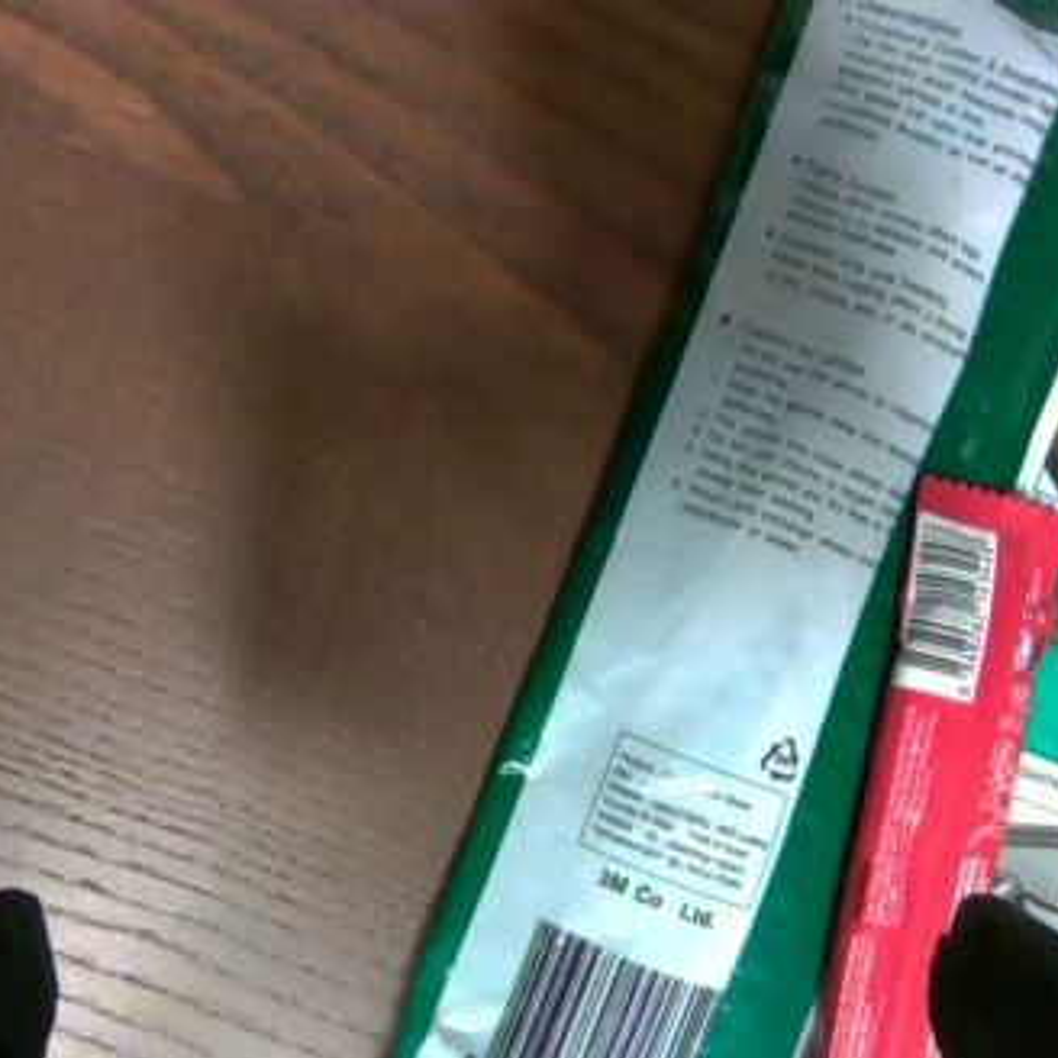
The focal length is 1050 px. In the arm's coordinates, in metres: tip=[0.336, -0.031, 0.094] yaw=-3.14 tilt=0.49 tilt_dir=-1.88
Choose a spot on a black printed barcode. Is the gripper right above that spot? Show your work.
Black printed barcode: pixel (601, 1027)
Spot straight below the gripper: (389, 760)
Gap right in the image ≈ 0.038 m
Gap up in the image ≈ -0.047 m
Image right, in the arm's axes = (cos(yaw), sin(yaw)) = (cos(-3.14), sin(-3.14)) = (-1.000, -0.002)
Image up, in the arm's axes = (-sin(yaw), cos(yaw)) = (0.002, -1.000)
Move = gap right * image right + gap up * image up = 0.038 * (-1.000, -0.002) + (-0.047) * (0.002, -1.000) = (-0.038, 0.047) m
Target = tip + move = (0.336, -0.031) + (-0.038, 0.047) = (0.298, 0.016) m
Length of the move = sqrt((-0.038)^2 + 0.047^2) = 0.060 m
Lined up (within 0.02 m)? 0.060 >= 0.02, so no
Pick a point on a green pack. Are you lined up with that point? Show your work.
Green pack: pixel (1046, 230)
Spot straight below the gripper: (389, 760)
Gap right in the image ≈ 0.123 m
Gap up in the image ≈ 0.103 m
Image right, in the arm's axes = (cos(yaw), sin(yaw)) = (cos(-3.14), sin(-3.14)) = (-1.000, -0.002)
Image up, in the arm's axes = (-sin(yaw), cos(yaw)) = (0.002, -1.000)
Move = gap right * image right + gap up * image up = 0.123 * (-1.000, -0.002) + 0.103 * (0.002, -1.000) = (-0.123, -0.103) m
Target = tip + move = (0.336, -0.031) + (-0.123, -0.103) = (0.213, -0.134) m
Length of the move = sqrt((-0.123)^2 + (-0.103)^2) = 0.160 m
Lined up (within 0.02 m)? 0.160 >= 0.02, so no
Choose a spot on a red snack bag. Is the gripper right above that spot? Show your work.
Red snack bag: pixel (988, 537)
Spot straight below the gripper: (389, 760)
Gap right in the image ≈ 0.110 m
Gap up in the image ≈ 0.044 m
Image right, in the arm's axes = (cos(yaw), sin(yaw)) = (cos(-3.14), sin(-3.14)) = (-1.000, -0.002)
Image up, in the arm's axes = (-sin(yaw), cos(yaw)) = (0.002, -1.000)
Move = gap right * image right + gap up * image up = 0.110 * (-1.000, -0.002) + 0.044 * (0.002, -1.000) = (-0.110, -0.044) m
Target = tip + move = (0.336, -0.031) + (-0.110, -0.044) = (0.226, -0.075) m
Length of the move = sqrt((-0.110)^2 + (-0.044)^2) = 0.118 m
Lined up (within 0.02 m)? 0.118 >= 0.02, so no
